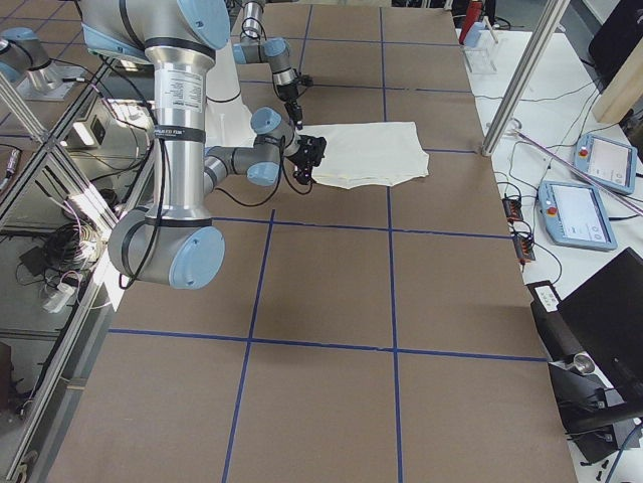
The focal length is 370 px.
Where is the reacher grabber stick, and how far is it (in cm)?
(511, 131), 166.1 cm
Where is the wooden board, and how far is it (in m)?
(623, 90), 1.590 m
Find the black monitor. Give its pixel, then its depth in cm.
(606, 312), 86.1 cm
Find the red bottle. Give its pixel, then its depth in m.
(472, 14), 1.977 m
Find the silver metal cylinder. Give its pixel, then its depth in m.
(583, 361), 1.060 m
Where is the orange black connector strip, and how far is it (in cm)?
(523, 242), 127.3 cm
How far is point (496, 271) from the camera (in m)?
1.146
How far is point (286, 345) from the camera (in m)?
1.010
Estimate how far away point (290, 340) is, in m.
1.020
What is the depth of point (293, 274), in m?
1.137
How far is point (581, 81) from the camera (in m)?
1.900
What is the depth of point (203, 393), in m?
0.937
